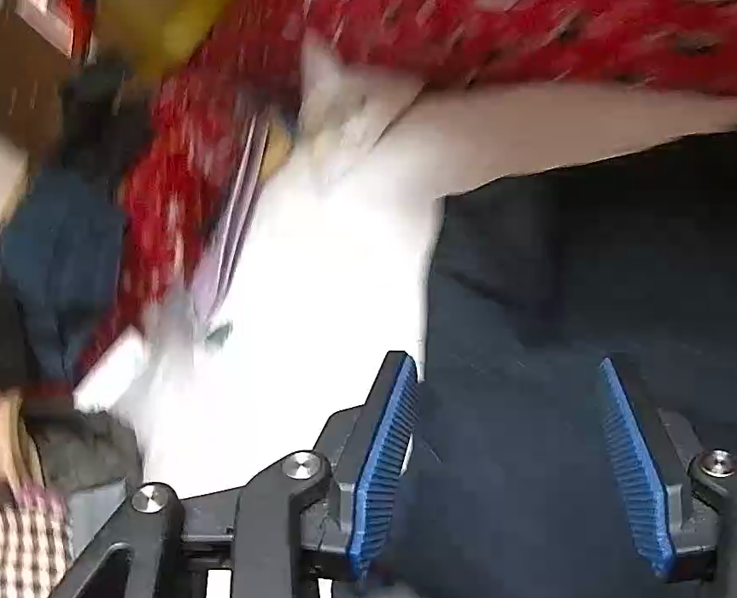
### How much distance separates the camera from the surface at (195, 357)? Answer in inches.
23.1 in

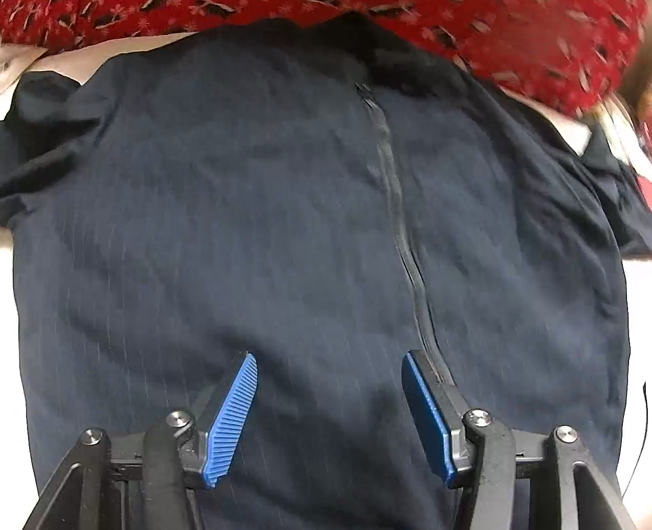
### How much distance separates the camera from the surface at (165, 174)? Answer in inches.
6.6 in

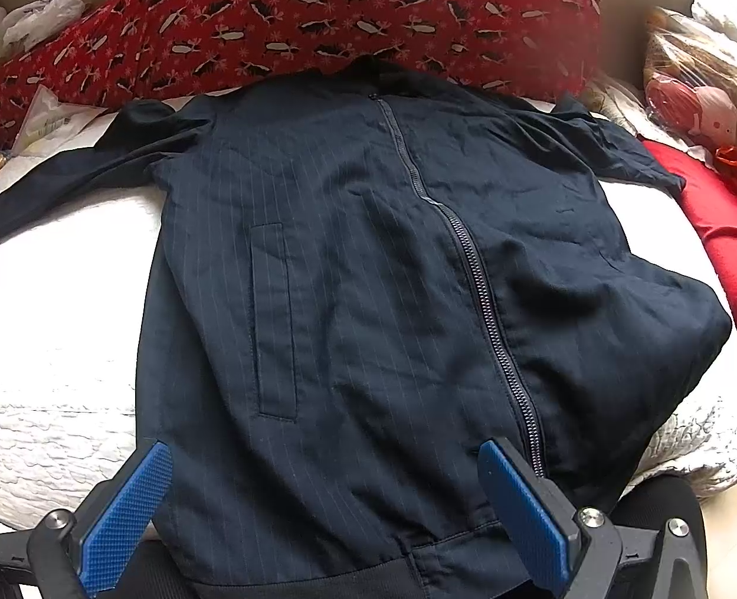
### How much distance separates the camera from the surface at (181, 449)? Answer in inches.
7.4 in

